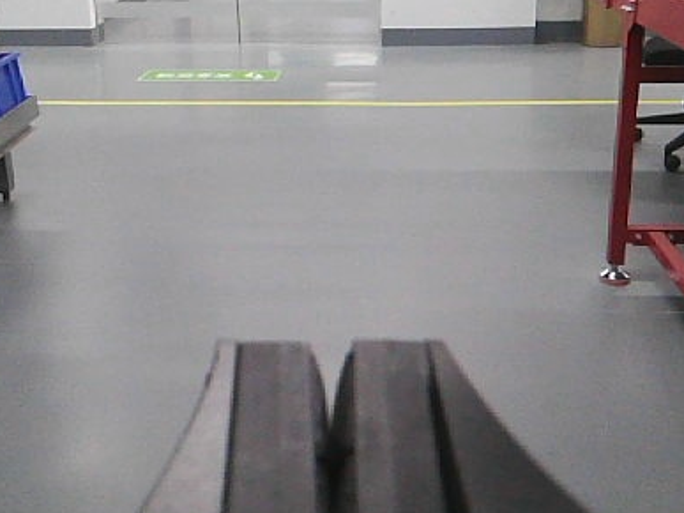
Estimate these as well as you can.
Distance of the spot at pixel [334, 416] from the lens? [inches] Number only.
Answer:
4.1
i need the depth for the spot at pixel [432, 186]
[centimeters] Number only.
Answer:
300.0
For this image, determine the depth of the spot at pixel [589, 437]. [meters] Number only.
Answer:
1.721
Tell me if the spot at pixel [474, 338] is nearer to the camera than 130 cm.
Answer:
no
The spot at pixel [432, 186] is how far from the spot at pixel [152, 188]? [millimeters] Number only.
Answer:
976
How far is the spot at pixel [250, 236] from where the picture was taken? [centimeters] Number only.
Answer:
263.2
